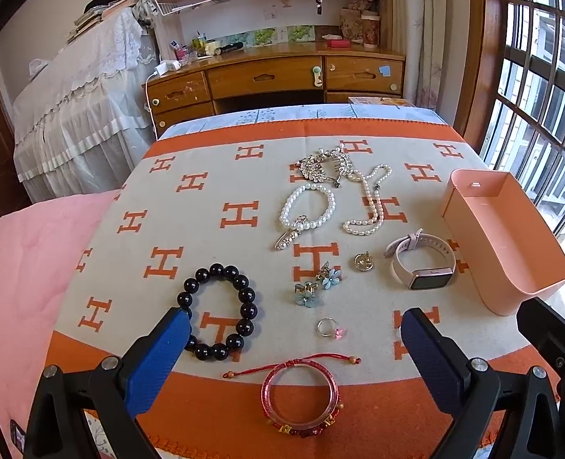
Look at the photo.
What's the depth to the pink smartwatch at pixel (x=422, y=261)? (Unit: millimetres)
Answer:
227mm.
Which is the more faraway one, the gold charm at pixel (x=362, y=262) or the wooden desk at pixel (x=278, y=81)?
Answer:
The wooden desk sits farther back.
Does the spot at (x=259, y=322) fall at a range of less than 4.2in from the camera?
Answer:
no
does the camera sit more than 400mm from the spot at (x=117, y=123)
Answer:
yes
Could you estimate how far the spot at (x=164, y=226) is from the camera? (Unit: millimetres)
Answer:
Depth: 309mm.
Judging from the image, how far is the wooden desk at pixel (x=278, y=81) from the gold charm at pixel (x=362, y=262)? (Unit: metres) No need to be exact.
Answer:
The distance is about 0.96m.
